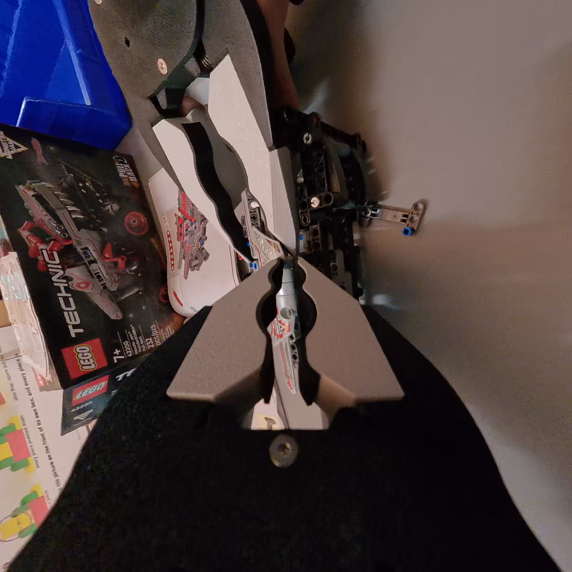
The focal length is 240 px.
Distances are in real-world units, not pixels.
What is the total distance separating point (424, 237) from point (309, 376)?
0.471 feet

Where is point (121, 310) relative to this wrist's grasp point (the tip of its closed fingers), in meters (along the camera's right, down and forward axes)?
(-0.185, 0.042, 0.118)

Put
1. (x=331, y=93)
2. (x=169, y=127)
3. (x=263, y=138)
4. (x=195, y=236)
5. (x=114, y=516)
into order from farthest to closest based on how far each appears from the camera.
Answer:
(x=195, y=236) → (x=331, y=93) → (x=169, y=127) → (x=263, y=138) → (x=114, y=516)

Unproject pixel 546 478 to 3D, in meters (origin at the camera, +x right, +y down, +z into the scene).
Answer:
(0.168, 0.124, 0.154)

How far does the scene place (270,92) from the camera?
10.7 centimetres

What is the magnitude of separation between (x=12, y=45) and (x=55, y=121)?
9.09 inches

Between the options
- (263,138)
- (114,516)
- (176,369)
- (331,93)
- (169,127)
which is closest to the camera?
(114,516)

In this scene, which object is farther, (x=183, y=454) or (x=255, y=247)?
(x=255, y=247)

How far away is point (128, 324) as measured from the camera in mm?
273

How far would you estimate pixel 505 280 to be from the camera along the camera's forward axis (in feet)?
0.485

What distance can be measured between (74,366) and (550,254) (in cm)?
37.4

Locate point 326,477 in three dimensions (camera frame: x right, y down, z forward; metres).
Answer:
(0.008, 0.037, 0.046)

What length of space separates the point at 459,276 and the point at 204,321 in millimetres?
163

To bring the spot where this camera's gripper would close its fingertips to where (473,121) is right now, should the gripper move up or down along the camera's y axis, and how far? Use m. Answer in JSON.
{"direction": "up", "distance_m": 0.083}

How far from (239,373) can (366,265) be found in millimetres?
150

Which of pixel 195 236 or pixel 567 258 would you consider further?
pixel 195 236

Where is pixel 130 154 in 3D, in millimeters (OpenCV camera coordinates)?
(-215, -182, 332)

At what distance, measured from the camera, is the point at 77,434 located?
0.308 metres

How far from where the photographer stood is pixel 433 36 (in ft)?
0.474

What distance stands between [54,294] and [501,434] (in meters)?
0.385

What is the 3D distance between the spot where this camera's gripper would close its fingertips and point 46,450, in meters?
0.394

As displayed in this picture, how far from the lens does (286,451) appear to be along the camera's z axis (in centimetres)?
5.3

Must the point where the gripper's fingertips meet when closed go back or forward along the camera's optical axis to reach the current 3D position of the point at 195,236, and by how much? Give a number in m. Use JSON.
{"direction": "forward", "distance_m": 0.135}

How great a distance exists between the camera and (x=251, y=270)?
7.15 inches

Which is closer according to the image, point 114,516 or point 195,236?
point 114,516

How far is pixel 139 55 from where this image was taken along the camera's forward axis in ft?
0.388

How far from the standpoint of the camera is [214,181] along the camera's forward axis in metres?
0.158
